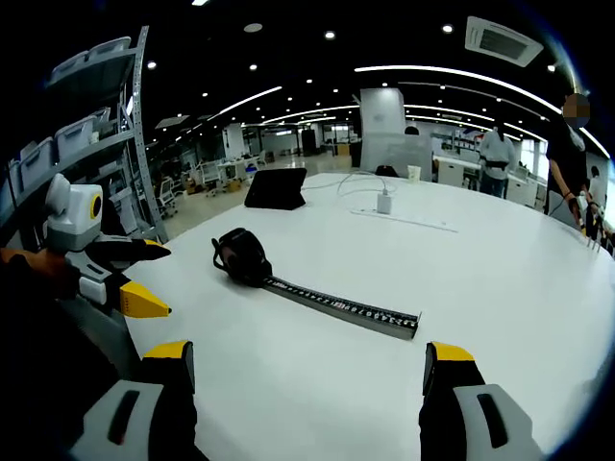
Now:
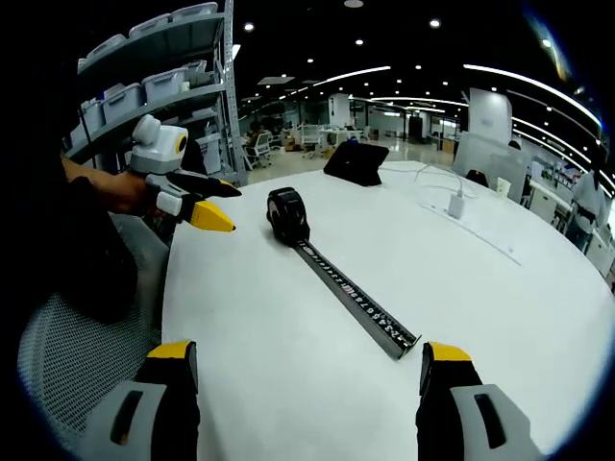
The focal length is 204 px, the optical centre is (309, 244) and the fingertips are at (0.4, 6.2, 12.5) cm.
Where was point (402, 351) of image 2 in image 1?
[413, 331]
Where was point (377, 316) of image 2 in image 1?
[377, 315]
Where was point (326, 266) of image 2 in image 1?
[306, 293]
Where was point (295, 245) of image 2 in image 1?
[263, 284]
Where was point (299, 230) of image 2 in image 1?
[262, 268]
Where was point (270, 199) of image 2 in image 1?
[222, 245]
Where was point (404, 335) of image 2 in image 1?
[407, 319]
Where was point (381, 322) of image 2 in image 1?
[383, 318]
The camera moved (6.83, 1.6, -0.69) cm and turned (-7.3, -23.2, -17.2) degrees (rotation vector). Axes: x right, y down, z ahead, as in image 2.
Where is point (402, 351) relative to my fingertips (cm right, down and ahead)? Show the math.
Same point in image 1: (413, 331)
Lens distortion: noticeable, but triangulation still works here
Corrected for the turn = (413, 331) rotated by (7.3, 23.2, 17.2) degrees = (497, 372)
Parallax in x = 497 - 402 = 95 px
Pixels from centre = 497 - 309 = 188 px
Depth = (focal length · move right - pixels from centre · move ahead) / parallax = (204 · 6.83 - 188 · (-0.69)) / 95 = (1393.32 - (-129.72)) / 95 = 1523.04 / 95 = 16.0 cm
Right of the camera ≈ 8.8 cm
Down from the camera ≈ 10.2 cm
From the fingertips = (right, down, depth) - fingertips = (8.8, 10.2, 16.0) - (0.4, 6.2, 12.5) = (8.4, 4.0, 3.5) cm
Between the fingers? no
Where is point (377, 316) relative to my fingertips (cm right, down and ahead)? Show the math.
Same point in image 1: (377, 315)
Lens distortion: small
Corrected for the turn = (377, 315) rotated by (7.3, 23.2, 17.2) degrees = (454, 333)
Parallax in x = 454 - 377 = 77 px
Pixels from centre = 454 - 309 = 145 px
Depth = (focal length · move right - pixels from centre · move ahead) / parallax = (204 · 6.83 - 145 · (-0.69)) / 77 = (1393.32 - (-100.05)) / 77 = 1493.37 / 77 = 19.4 cm
Right of the camera ≈ 7.0 cm
Down from the camera ≈ 7.5 cm
From the fingertips = (right, down, depth) - fingertips = (7.0, 7.5, 19.4) - (0.4, 6.2, 12.5) = (6.6, 1.3, 6.9) cm
Between the fingers? no
